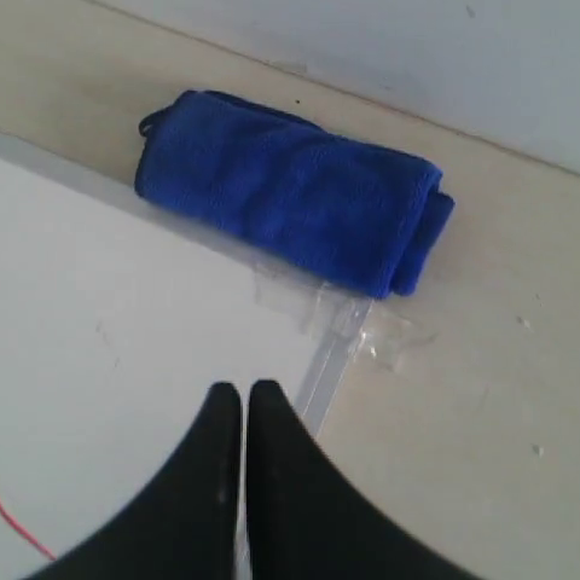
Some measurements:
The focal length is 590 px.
Input: How far off is the blue cloth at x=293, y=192 from the fingertips in each gripper direction?
Output: 2.4 cm right, then 0.5 cm up, then 17.7 cm forward
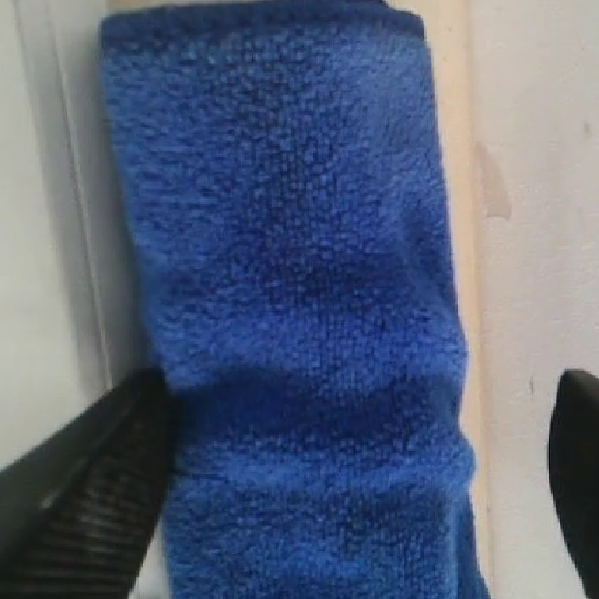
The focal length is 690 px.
Input: How far off is the blue cloth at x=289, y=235 from the fingertips in each gripper direction?
Output: 1.2 cm left, then 3.4 cm up, then 0.0 cm forward
